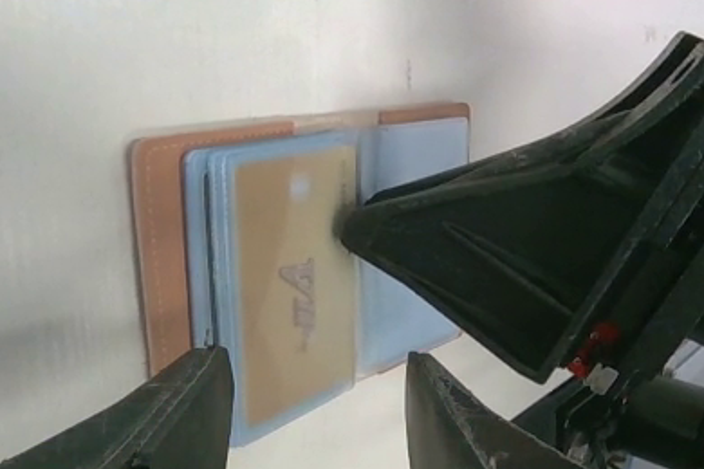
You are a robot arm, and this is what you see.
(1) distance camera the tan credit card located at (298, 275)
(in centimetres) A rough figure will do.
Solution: It's about 24 centimetres away.
